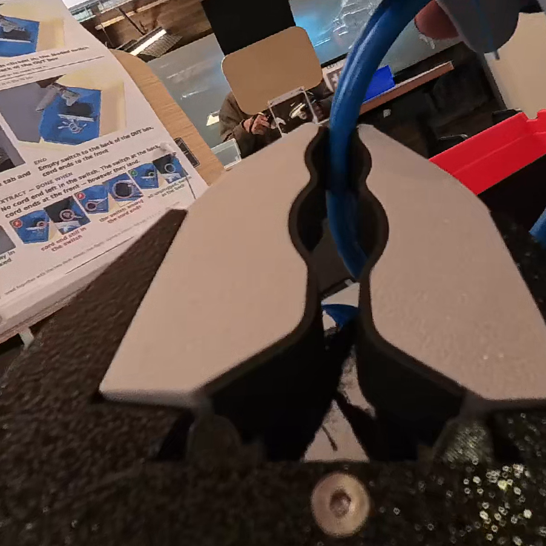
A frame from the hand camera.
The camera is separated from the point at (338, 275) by 62.5 centimeters.
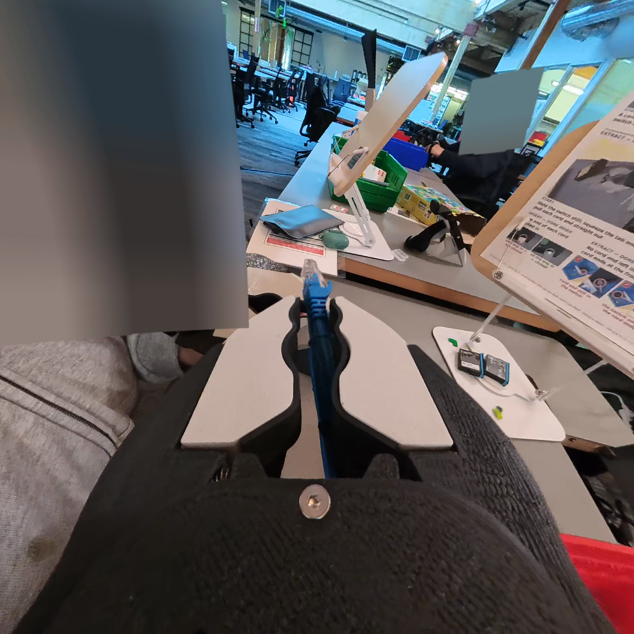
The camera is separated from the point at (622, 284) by 33.0 centimeters.
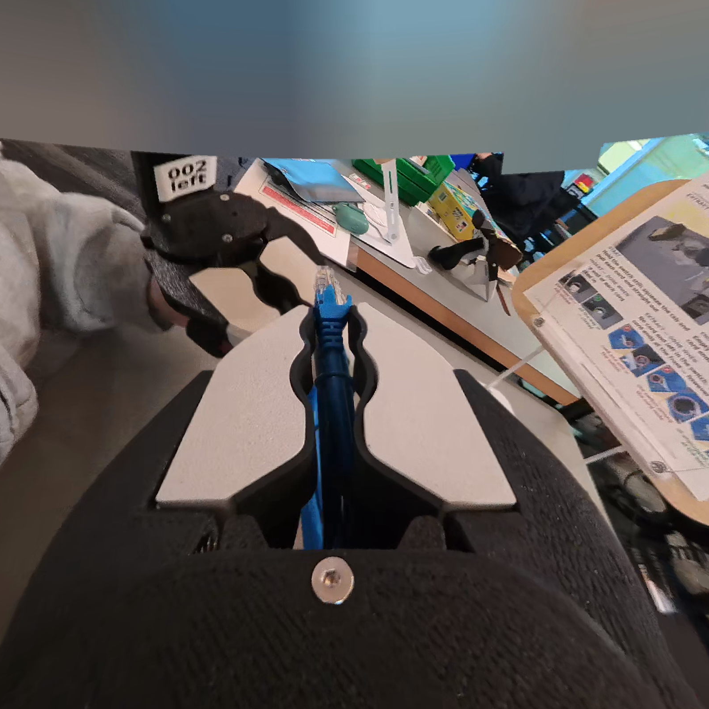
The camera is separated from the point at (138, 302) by 25.6 centimeters.
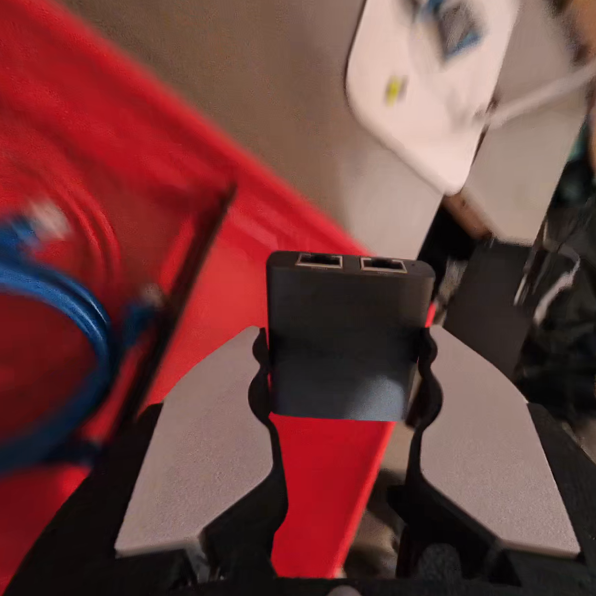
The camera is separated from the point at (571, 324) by 169.1 centimeters.
